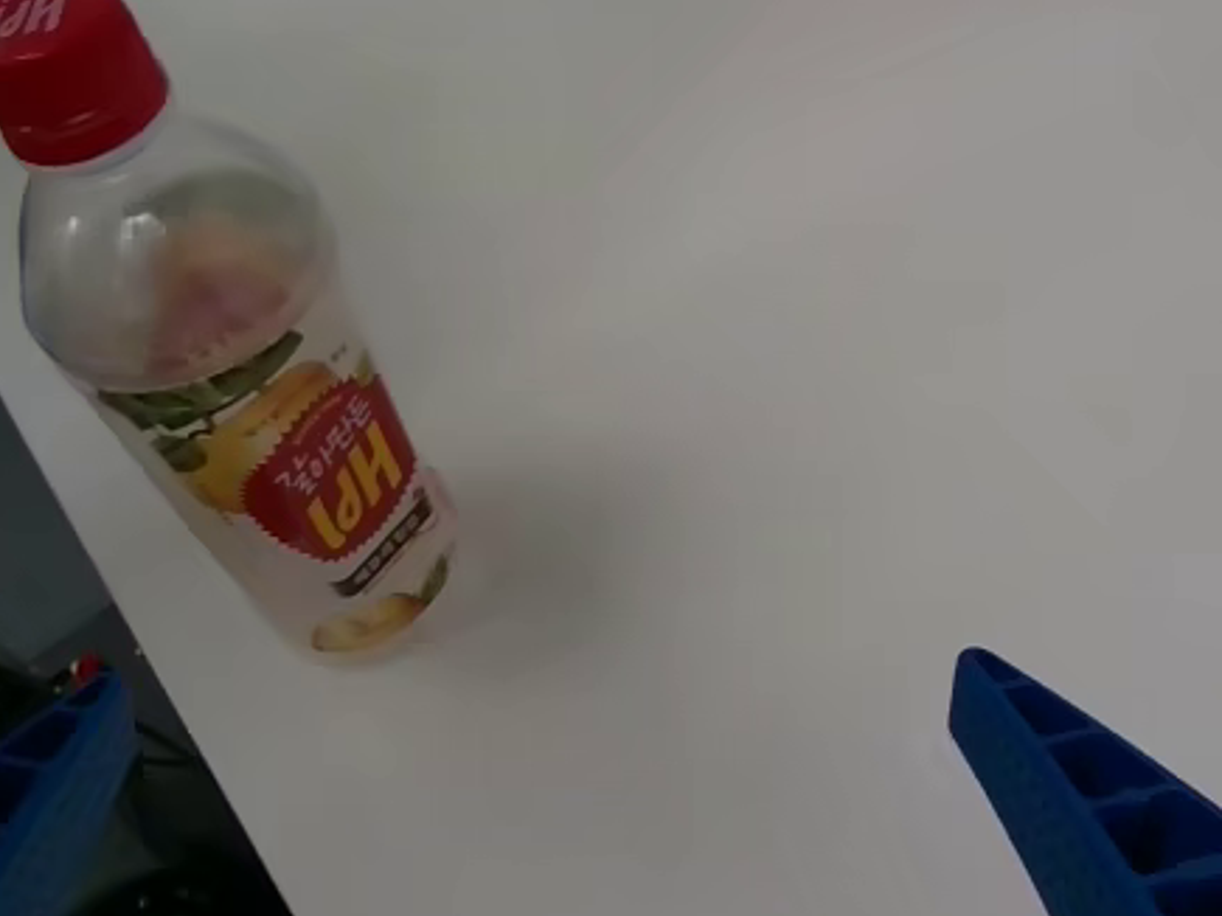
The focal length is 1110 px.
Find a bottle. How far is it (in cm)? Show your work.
Location: (226, 375)
Edges: (92, 397), (321, 206)
Size in the image = sqrt((321 - 92)**2 + (397 - 206)**2) = 298 px
Actual size ~ 6.3 cm
Depth = focal length * actual size / size in the image = 1110 * 6.3 / 298 = 23.5 cm
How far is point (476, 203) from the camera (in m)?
0.451
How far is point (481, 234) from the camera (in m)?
0.439
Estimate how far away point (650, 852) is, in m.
0.289
